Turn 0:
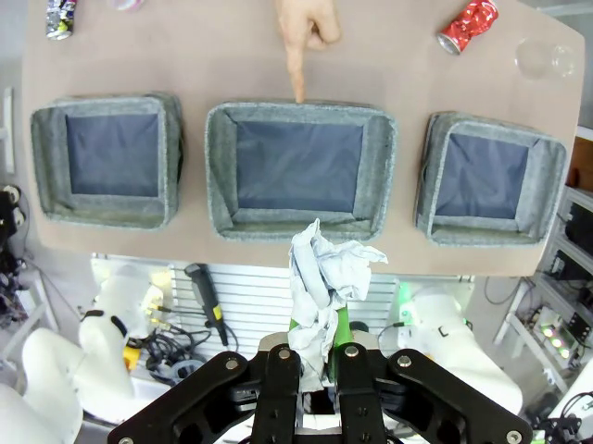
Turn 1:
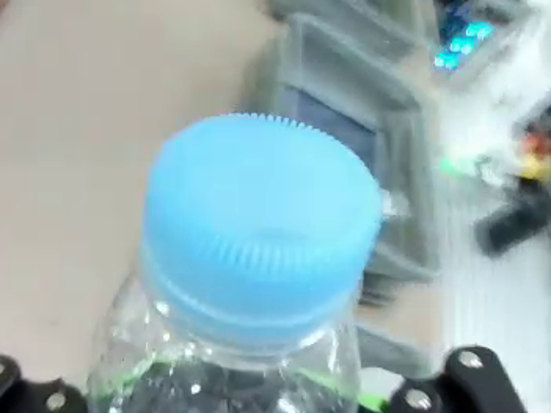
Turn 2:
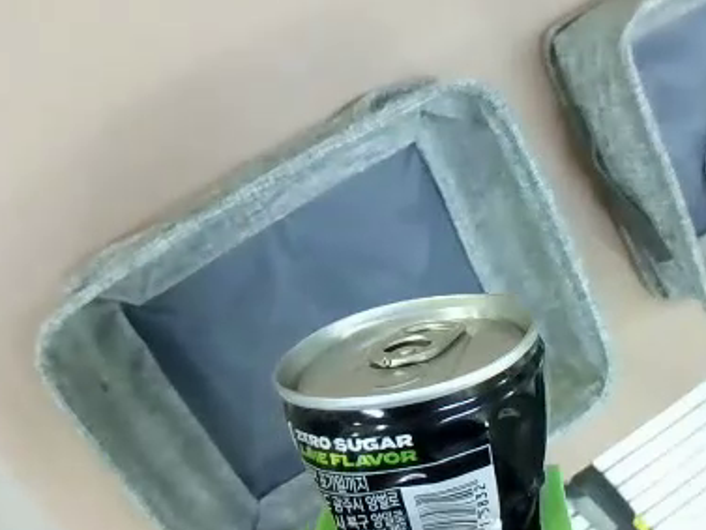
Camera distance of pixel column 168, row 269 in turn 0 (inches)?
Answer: Looks like 31.7 inches.
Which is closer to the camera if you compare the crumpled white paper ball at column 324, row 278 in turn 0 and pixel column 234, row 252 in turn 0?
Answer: Closer: the crumpled white paper ball at column 324, row 278 in turn 0
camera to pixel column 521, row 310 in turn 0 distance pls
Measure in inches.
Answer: I'd say 73.3 inches.
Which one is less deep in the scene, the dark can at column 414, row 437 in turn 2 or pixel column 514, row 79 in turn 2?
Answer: The dark can at column 414, row 437 in turn 2, I think.
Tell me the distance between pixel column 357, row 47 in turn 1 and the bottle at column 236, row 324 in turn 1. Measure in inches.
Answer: Approximately 24.9 inches.
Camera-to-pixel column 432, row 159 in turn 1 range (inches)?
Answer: Roughly 25.5 inches from the viewpoint.
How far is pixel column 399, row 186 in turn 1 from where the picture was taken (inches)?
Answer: Somewhere near 26.8 inches.
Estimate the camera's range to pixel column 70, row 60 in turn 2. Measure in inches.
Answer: Looks like 14.8 inches.
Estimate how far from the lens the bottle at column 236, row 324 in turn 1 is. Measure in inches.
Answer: It's roughly 3.3 inches from the lens.
